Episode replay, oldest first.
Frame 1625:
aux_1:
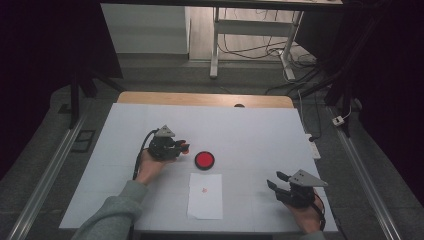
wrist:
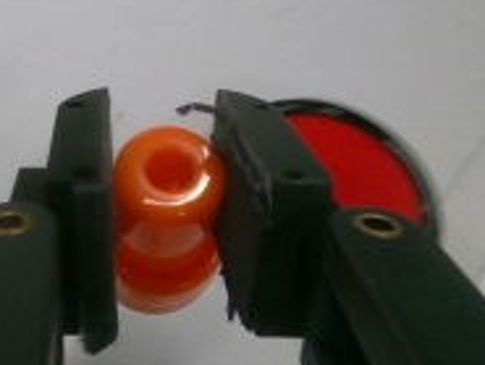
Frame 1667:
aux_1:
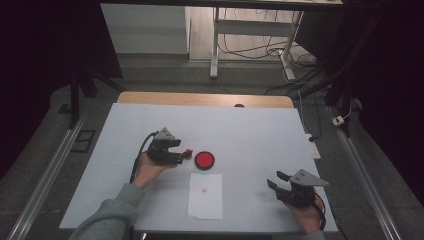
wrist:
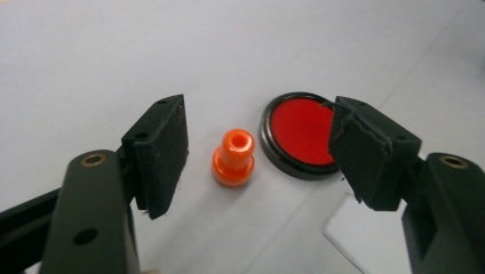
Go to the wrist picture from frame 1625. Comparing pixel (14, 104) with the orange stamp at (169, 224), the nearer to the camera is the orange stamp at (169, 224).
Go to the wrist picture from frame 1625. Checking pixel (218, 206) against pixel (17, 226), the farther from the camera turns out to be pixel (218, 206).
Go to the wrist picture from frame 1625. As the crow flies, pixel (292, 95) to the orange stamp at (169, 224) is 119 millimeters.
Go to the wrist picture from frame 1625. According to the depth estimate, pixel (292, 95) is 208 millimeters from the camera.
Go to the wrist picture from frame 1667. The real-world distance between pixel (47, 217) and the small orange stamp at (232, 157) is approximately 85 millimeters.
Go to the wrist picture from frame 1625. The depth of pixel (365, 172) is 182 millimeters.
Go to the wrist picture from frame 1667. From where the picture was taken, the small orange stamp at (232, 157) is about 136 millimeters away.
